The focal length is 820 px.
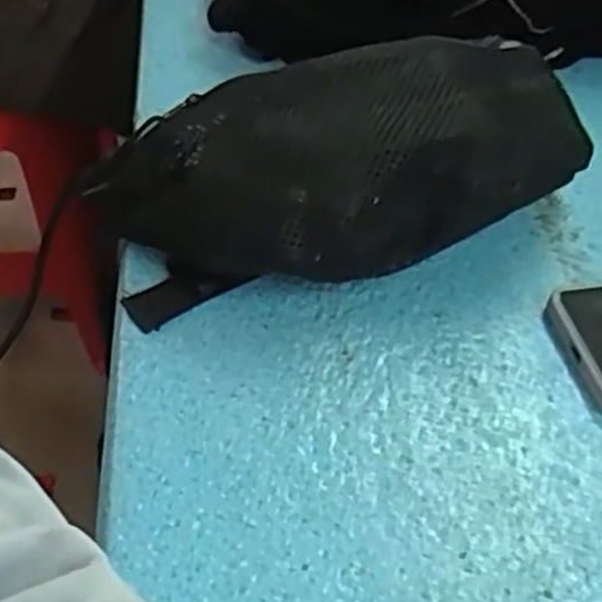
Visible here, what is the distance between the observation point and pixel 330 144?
38.8cm

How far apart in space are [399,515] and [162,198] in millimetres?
189

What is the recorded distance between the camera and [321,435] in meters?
0.372

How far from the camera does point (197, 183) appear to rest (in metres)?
0.399

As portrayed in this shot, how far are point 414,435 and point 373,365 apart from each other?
4.1cm

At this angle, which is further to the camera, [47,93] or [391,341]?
[47,93]

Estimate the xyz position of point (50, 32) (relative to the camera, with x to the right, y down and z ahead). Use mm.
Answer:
(-240, -258, 766)

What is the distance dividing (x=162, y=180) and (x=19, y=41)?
454 millimetres

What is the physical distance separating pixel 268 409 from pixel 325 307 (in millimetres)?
70

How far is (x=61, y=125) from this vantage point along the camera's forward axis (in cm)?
86.4

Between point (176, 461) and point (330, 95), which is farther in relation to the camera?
point (330, 95)

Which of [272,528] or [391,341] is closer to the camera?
[272,528]

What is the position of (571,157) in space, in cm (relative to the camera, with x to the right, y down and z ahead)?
(13.9, -7.5, 43.3)

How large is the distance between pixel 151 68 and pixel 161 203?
18.2cm

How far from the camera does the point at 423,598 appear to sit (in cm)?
32.6

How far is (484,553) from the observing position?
0.340m

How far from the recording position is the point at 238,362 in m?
0.396

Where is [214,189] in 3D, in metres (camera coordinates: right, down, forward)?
(-0.042, -0.054, 0.392)

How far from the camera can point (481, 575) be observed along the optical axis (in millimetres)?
334

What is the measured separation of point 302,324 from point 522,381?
10.8 centimetres

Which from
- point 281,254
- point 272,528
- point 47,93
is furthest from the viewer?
point 47,93

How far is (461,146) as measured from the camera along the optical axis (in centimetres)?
38.4

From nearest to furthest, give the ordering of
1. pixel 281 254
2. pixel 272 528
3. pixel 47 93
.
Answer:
1. pixel 272 528
2. pixel 281 254
3. pixel 47 93
